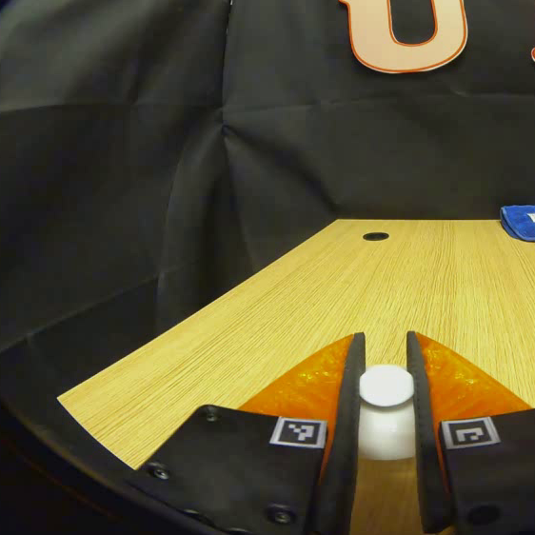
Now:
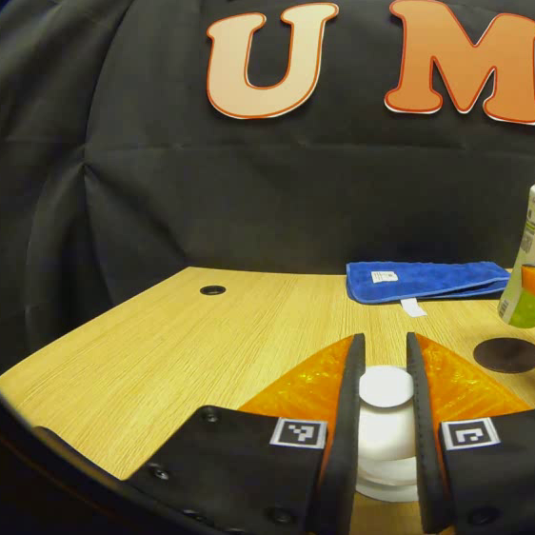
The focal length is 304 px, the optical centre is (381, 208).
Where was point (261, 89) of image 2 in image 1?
[411, 46]
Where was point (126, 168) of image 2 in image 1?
[270, 125]
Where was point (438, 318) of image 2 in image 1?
out of view
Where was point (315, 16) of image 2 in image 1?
out of view
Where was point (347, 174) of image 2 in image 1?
[505, 123]
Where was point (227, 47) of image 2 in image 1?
[365, 10]
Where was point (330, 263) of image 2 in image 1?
[484, 207]
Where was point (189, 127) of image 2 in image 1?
[338, 84]
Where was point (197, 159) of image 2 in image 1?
[351, 113]
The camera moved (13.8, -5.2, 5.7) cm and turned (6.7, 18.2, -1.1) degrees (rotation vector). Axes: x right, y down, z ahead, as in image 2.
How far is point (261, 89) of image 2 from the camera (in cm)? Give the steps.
Same point in image 1: (411, 46)
Lens distortion: too large to triangulate
Depth by eye ≈ 57.8 cm
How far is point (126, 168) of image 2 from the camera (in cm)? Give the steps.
Same point in image 1: (270, 125)
Lens distortion: too large to triangulate
Depth by eye ≈ 53.6 cm
